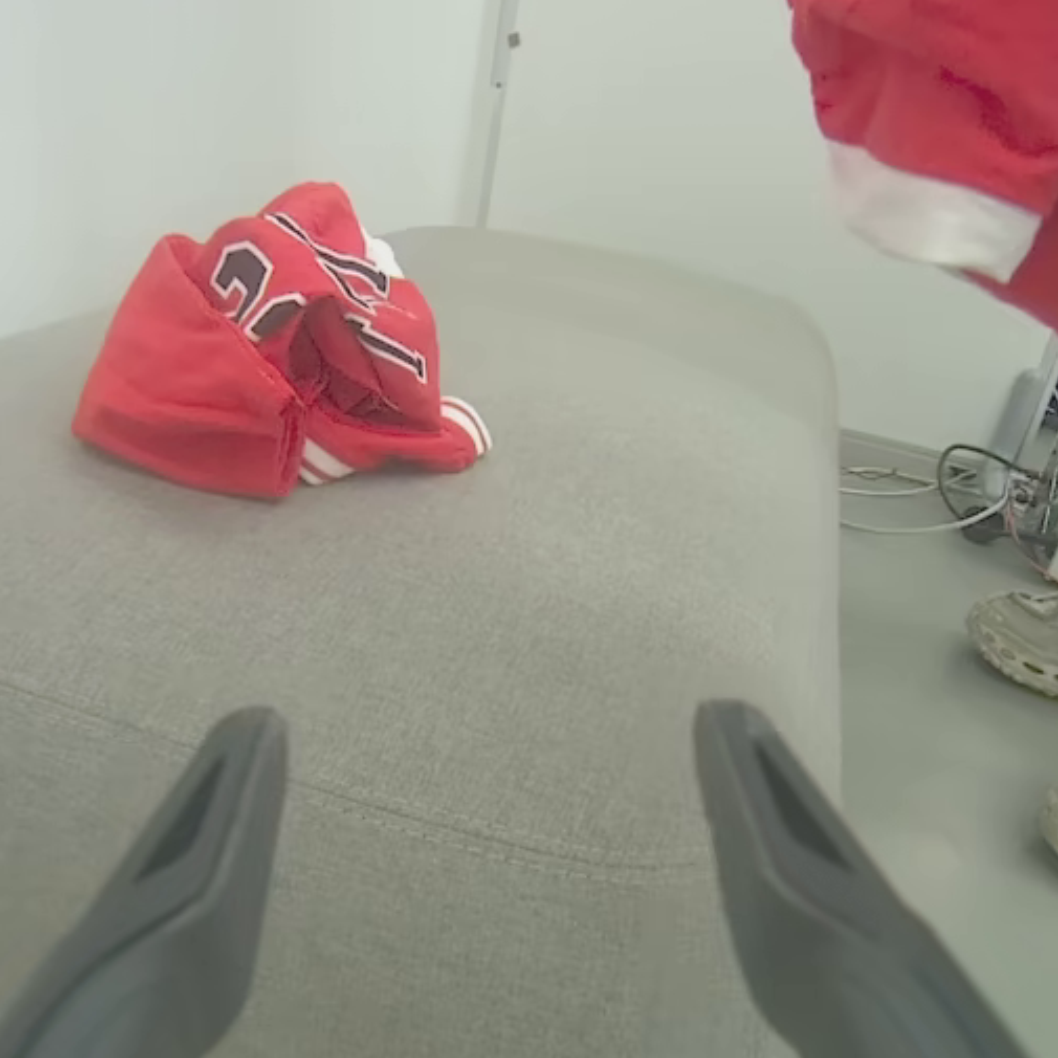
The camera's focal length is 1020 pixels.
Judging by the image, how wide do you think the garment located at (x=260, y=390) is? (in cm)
The garment located at (x=260, y=390): about 10.3 centimeters.
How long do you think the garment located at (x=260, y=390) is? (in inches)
It comes to about 6.1 inches.
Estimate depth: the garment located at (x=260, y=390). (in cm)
I'd say 37.9 centimeters.
